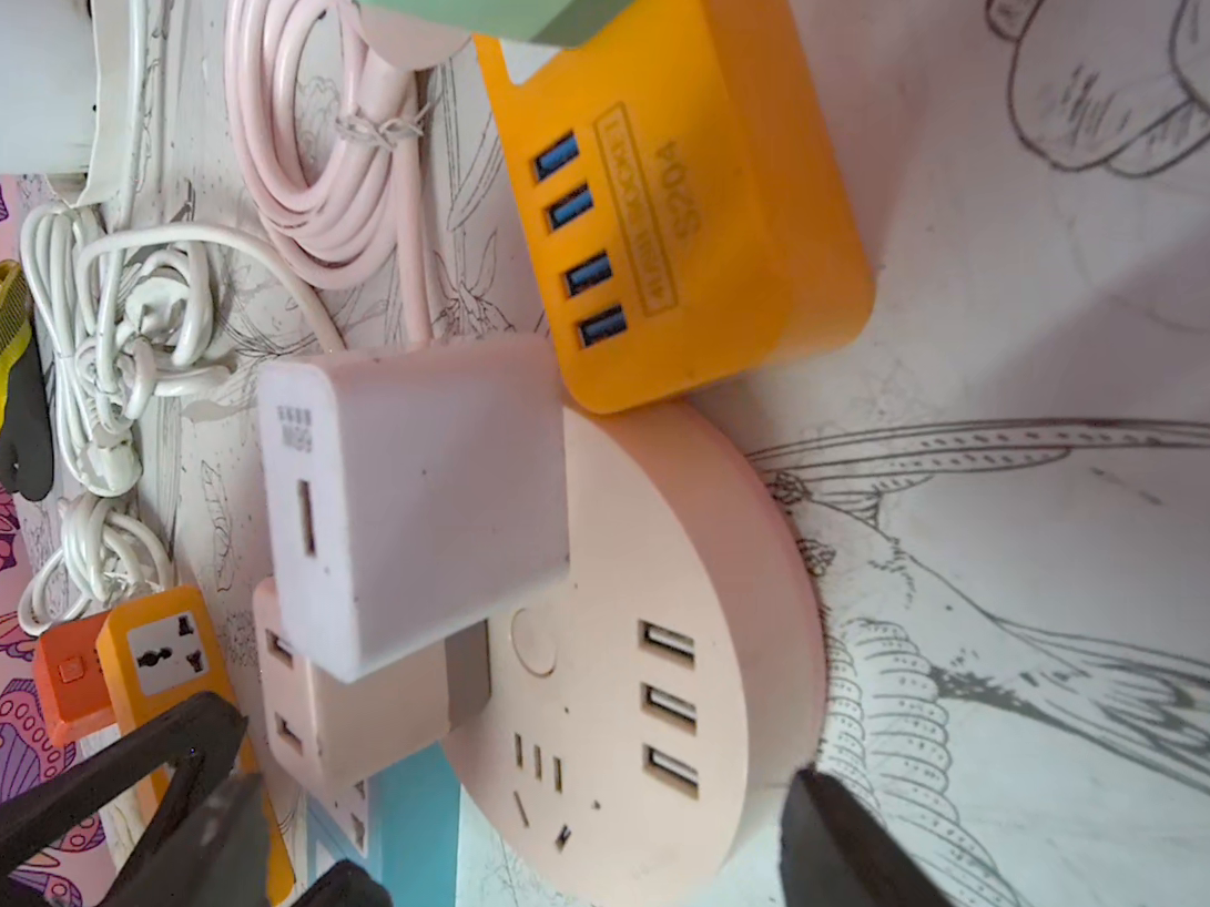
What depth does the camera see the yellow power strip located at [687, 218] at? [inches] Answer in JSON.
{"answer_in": 4.8}
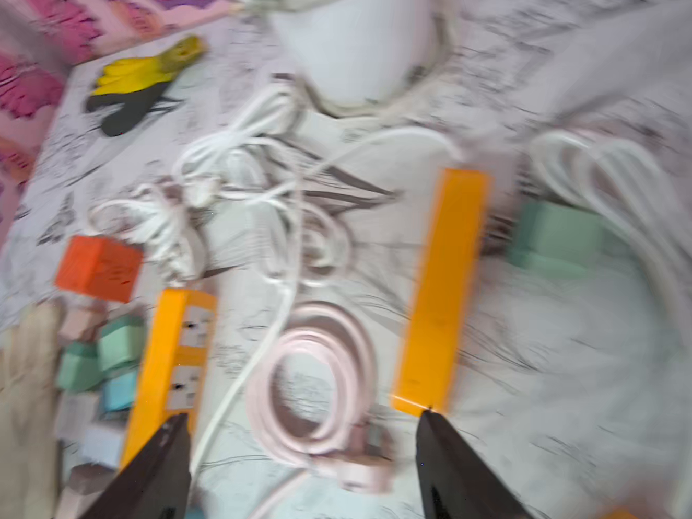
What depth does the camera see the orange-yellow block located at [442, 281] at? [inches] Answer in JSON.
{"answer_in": 9.0}
